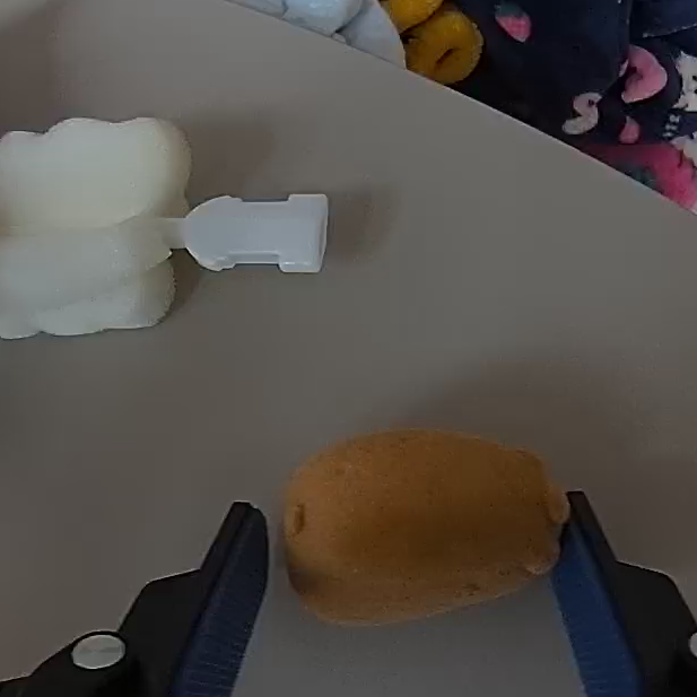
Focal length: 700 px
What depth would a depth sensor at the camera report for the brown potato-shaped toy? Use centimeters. approx. 9.7 cm
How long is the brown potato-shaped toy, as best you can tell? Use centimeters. approx. 4.3 cm
